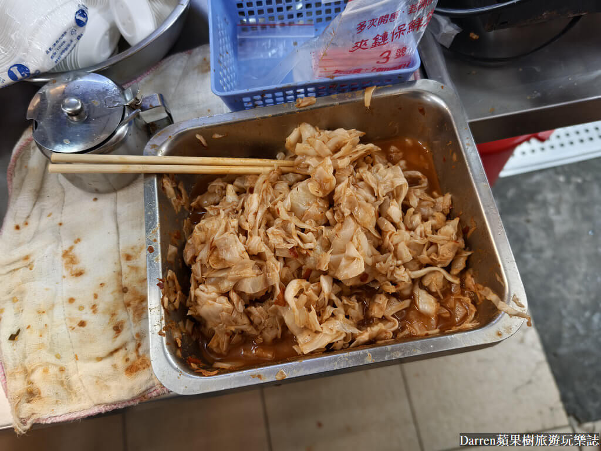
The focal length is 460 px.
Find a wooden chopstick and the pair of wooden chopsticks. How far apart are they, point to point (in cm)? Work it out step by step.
Wooden chopstick: at (161, 170), depth: about 39.7 cm
Pair of wooden chopsticks: at (164, 164), depth: about 40.0 cm
Difference across the image: about 0.5 cm
Depth difference = 40.0 - 39.7 = 0.3 cm
Distance = sqrt(difference across the image^2 + depth difference^2) = sqrt(0.5^2 + 0.3^2) = 0.6 cm
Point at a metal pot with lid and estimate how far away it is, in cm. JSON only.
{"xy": [93, 123], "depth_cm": 40.9}
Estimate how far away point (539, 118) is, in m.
0.448
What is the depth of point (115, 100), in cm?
41.5
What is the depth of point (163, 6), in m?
0.502
